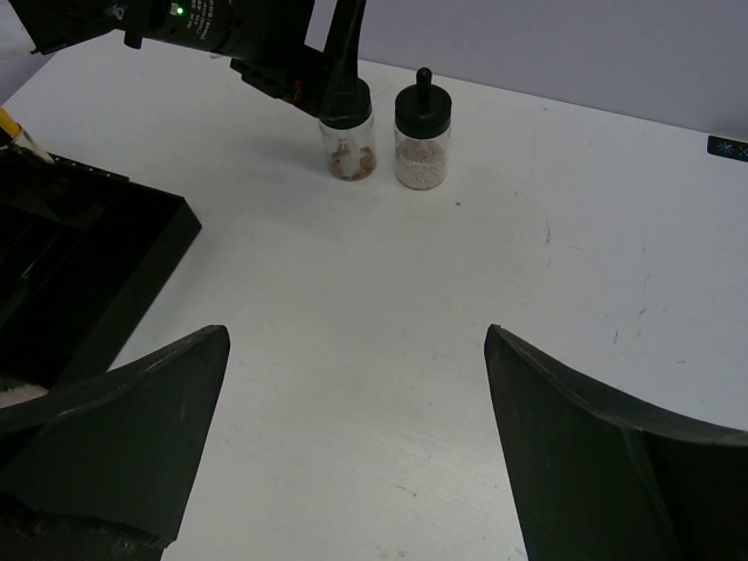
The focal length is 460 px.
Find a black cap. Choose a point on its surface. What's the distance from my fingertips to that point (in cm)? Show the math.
Where the fingertips would meet: pixel (354, 338), depth ≈ 14.9 cm
Black cap: pixel (422, 104), depth ≈ 48.2 cm
Ahead = object depth - fingertip depth = 48.2 - 14.9 = 33.3 cm
Right of the fingertips ≈ 5.7 cm
Down from the fingertips ≈ -21.0 cm
Straight-line distance = sqrt(ahead^2 + right^2 + down^2) = sqrt(33.3^2 + 5.7^2 + (-21.0)^2) = 39.8 cm
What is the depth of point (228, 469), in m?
0.43
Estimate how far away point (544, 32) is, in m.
0.56
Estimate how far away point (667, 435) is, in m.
0.06
